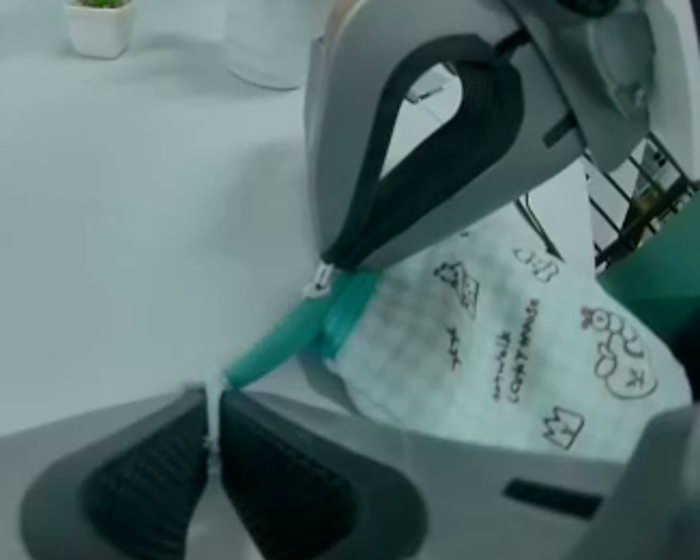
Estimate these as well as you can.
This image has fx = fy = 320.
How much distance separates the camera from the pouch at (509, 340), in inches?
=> Roughly 6.1 in.
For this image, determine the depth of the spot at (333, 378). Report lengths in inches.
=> 5.2 in or so.
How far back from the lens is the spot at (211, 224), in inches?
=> The camera is 5.7 in from the spot at (211, 224).
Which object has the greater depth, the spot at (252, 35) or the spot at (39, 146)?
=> The spot at (252, 35) is the more distant one.
